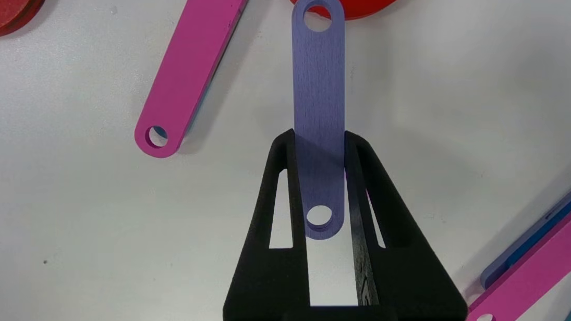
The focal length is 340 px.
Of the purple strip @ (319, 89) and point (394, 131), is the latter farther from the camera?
Yes.

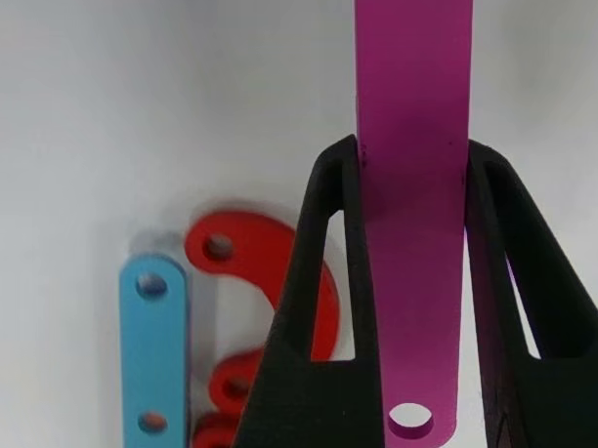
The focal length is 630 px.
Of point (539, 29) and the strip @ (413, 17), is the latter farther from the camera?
No.

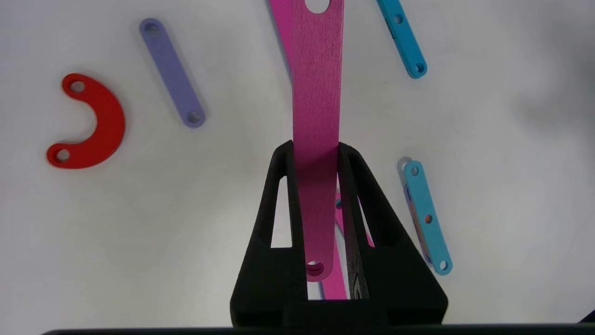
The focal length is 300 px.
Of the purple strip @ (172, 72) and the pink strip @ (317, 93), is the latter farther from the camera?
No.

